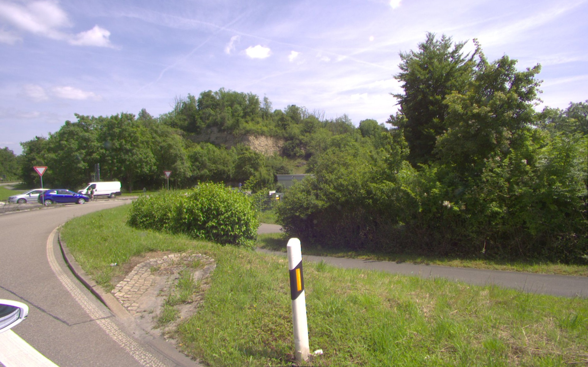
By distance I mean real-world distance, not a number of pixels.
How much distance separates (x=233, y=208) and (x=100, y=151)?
1905 inches

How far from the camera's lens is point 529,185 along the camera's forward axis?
9746 mm

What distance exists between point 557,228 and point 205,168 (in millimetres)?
71930

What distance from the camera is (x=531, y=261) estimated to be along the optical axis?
9031mm

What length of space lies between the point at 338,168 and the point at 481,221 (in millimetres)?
6322

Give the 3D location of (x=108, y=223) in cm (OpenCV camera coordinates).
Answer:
(-657, 118, 1061)

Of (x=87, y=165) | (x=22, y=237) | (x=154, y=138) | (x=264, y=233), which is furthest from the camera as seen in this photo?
(x=154, y=138)

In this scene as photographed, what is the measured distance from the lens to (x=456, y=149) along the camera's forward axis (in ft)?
37.9

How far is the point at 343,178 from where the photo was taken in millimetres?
13664

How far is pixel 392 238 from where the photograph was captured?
12010mm

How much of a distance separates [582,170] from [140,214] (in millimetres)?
15312

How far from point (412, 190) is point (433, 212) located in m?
1.02

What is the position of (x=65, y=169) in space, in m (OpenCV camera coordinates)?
(-34.90, -2.86, 45.78)

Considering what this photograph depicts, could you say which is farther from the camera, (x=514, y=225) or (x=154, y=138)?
(x=154, y=138)

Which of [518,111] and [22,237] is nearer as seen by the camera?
[22,237]

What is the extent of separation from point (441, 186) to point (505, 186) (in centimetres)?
189

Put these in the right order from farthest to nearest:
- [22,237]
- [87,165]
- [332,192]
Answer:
[87,165] > [332,192] > [22,237]

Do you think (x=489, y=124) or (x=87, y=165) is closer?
(x=489, y=124)

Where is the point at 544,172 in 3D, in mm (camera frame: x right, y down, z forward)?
(7719, -504, 9280)

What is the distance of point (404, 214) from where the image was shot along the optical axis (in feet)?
38.3

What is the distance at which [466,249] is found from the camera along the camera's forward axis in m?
10.6

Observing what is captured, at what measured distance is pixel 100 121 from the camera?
49.2 meters

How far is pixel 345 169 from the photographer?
1409 centimetres
